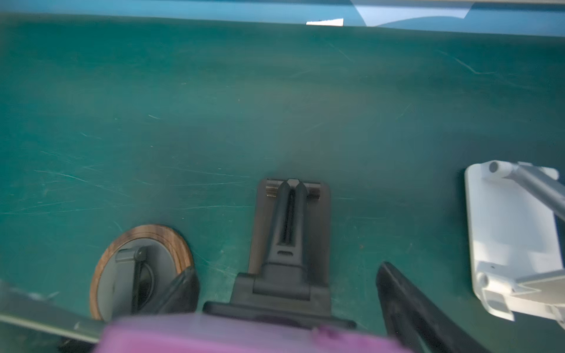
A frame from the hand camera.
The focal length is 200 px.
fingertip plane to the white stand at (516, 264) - 5.2 cm
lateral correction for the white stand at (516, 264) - right
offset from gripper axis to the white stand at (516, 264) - right by 19.1 cm and down by 4.9 cm
